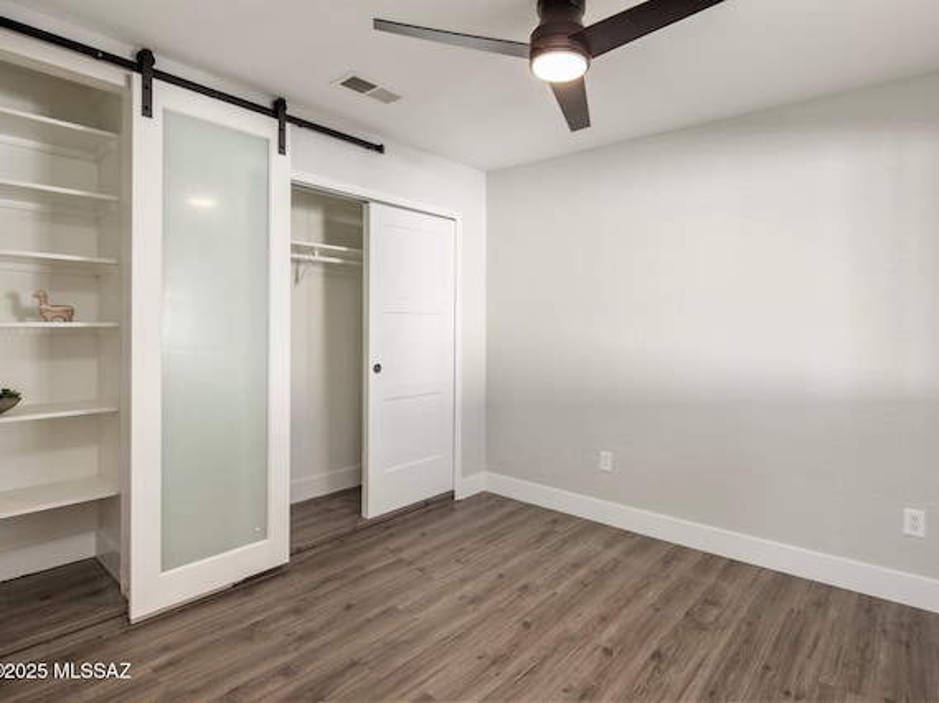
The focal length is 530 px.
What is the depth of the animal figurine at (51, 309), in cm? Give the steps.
Edges: (33, 296), (73, 319)
Physical span ≈ 22.3 cm
Span in the image = sqrt((73 - 33)^2 + (319 - 296)^2) = 46 px
Distance from the camera = focal length * physical span / span in the image = 530 * 22.3 / 46 = 256.9 cm
